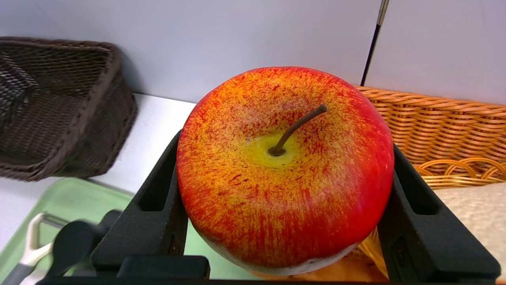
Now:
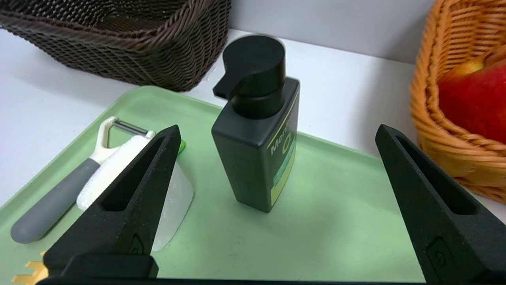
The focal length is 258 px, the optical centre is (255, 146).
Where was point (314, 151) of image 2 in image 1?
hidden
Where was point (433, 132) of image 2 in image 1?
hidden
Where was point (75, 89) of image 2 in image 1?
[8, 182]
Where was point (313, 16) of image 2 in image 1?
[202, 89]
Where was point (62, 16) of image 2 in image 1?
out of view
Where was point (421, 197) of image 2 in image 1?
on the gripper
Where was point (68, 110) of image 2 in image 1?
[3, 207]
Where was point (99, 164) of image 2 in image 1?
[27, 269]
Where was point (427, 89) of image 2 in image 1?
hidden
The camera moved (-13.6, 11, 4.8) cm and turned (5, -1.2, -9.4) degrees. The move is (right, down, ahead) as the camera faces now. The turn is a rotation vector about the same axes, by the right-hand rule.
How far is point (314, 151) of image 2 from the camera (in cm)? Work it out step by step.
Match in image 1: hidden, so can't triangulate
Depth by eye ≈ 26.2 cm
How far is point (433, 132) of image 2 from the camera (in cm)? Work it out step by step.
Match in image 1: hidden, so can't triangulate
Depth by eye ≈ 15.8 cm
